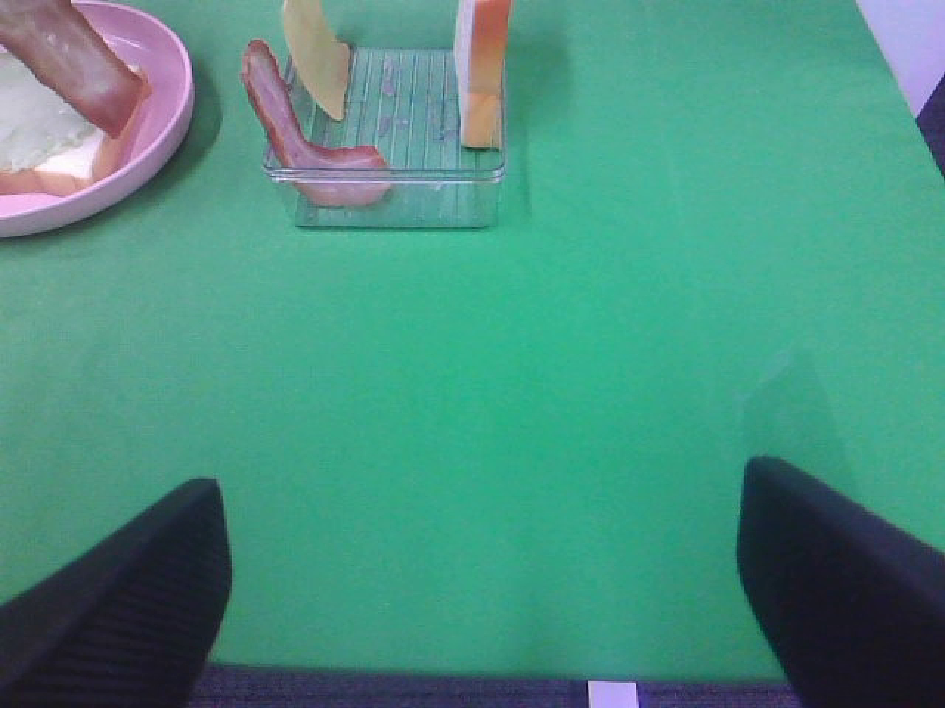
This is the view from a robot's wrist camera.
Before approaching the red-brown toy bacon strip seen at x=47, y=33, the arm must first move 0.232 metres left and 0.078 metres up.
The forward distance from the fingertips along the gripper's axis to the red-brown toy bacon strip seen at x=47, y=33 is 0.356 metres.
